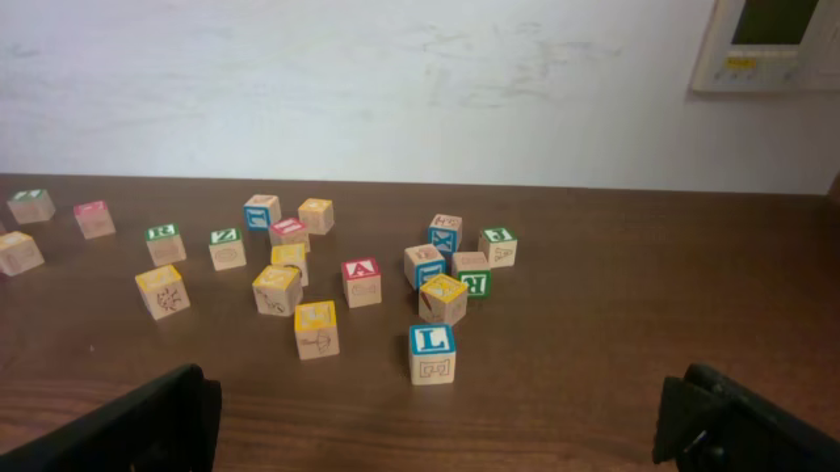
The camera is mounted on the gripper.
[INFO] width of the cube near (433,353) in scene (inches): 1.2
